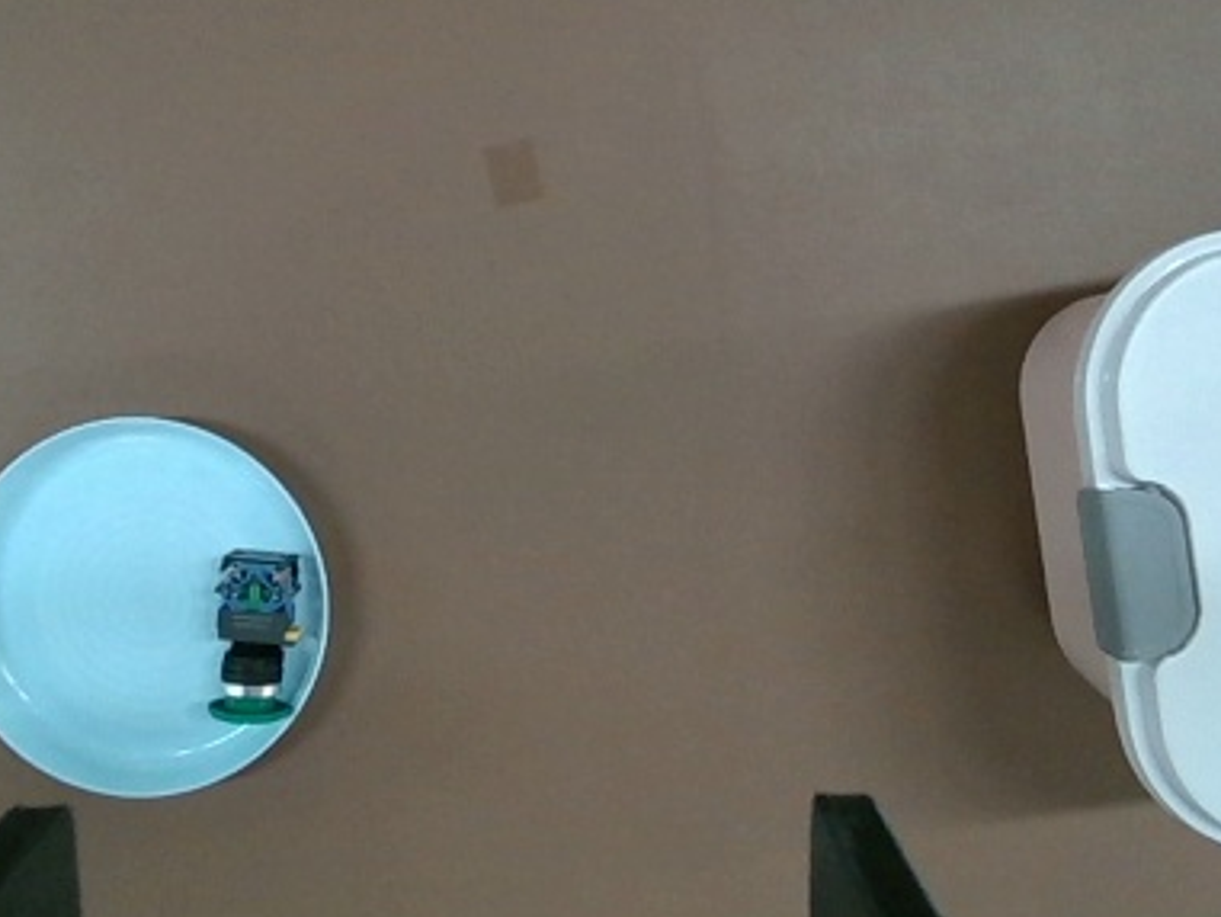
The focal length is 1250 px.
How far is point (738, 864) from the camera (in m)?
0.61
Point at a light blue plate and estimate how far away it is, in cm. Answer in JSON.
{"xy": [94, 543], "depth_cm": 60.8}
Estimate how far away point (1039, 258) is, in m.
0.60
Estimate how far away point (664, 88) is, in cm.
60.1
